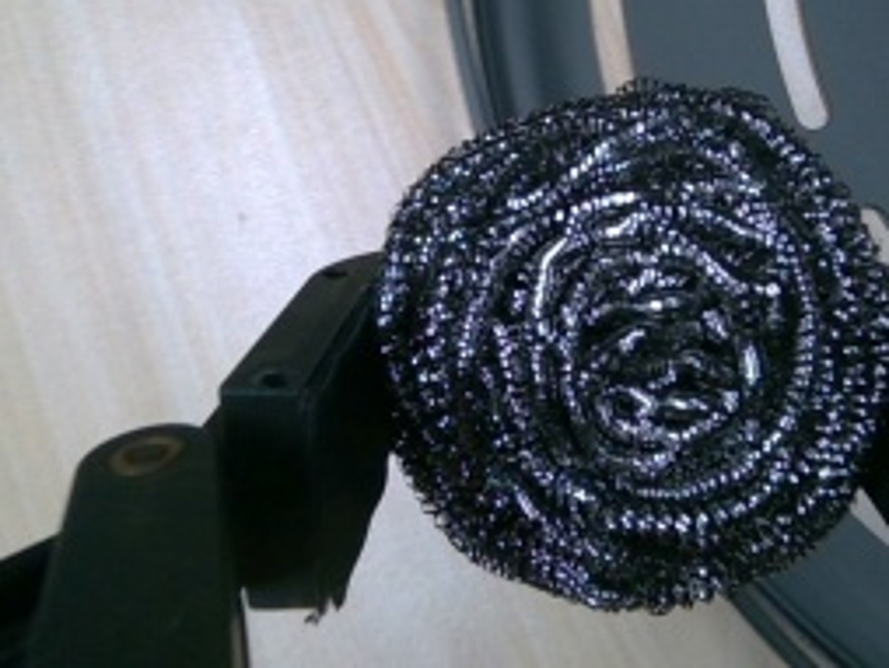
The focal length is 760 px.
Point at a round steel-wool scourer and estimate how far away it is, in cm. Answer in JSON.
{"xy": [635, 292], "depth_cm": 6.3}
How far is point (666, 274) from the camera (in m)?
0.063
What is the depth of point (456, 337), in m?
0.066
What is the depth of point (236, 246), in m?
0.185
